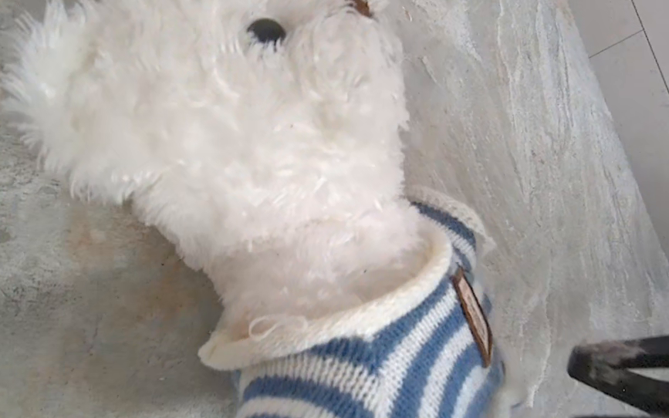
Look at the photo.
Comparing how far the spot at (464, 283) and the spot at (331, 226) are from the camera, the nearer is the spot at (331, 226).
For the spot at (496, 80) versus the spot at (315, 116), the deeper object is the spot at (496, 80).
Relative to the camera, the spot at (475, 298) sits at a depth of 0.210 m.
The spot at (331, 226) and the spot at (496, 80) sit about 0.341 m from each other.
The depth at the spot at (643, 125) is 0.668 m.
The distance between the lens and the spot at (415, 369) is 0.160 m.
